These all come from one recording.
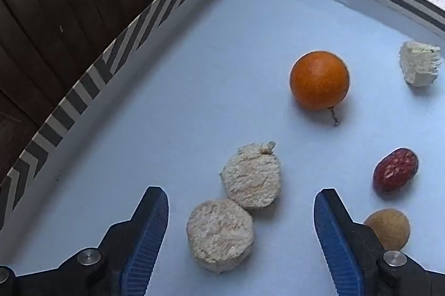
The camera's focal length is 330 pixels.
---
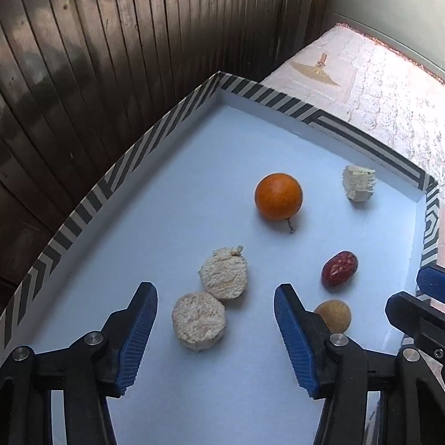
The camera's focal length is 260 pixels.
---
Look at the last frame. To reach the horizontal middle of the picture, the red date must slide left.
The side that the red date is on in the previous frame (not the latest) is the right.
